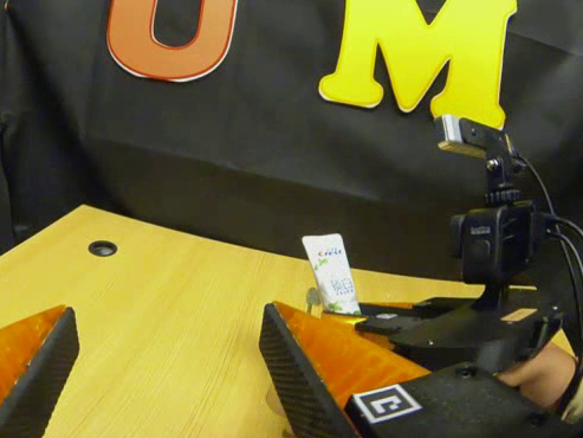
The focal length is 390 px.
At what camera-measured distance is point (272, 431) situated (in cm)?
35.8

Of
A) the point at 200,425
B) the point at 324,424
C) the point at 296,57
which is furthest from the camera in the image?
the point at 296,57

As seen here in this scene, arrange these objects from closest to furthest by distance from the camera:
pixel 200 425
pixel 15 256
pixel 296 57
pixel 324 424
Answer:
pixel 324 424 < pixel 200 425 < pixel 15 256 < pixel 296 57

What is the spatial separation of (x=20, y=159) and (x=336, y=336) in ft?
2.642

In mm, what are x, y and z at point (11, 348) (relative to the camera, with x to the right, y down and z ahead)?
(-87, 55, 95)

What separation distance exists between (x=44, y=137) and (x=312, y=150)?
555 mm

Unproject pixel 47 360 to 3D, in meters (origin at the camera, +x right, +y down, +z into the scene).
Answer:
(-0.074, 0.058, 0.099)

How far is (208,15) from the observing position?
0.571 m

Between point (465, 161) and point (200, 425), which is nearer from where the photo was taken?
point (200, 425)

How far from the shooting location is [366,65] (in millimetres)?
585

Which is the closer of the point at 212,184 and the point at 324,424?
the point at 324,424

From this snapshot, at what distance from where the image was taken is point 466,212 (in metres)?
0.668

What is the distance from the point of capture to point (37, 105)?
0.615 metres

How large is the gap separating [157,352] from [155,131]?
1.474 feet

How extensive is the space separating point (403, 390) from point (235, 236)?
2.160ft

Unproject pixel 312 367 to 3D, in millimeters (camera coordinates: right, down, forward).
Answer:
(10, 54, 115)

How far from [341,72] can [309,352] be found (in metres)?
0.576

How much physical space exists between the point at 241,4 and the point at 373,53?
253mm

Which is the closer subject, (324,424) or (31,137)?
(324,424)

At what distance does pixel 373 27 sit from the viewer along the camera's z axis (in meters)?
0.559

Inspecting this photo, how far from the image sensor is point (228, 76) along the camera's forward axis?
0.612 meters

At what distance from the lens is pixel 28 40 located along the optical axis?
0.532 m

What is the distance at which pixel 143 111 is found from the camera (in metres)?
0.635
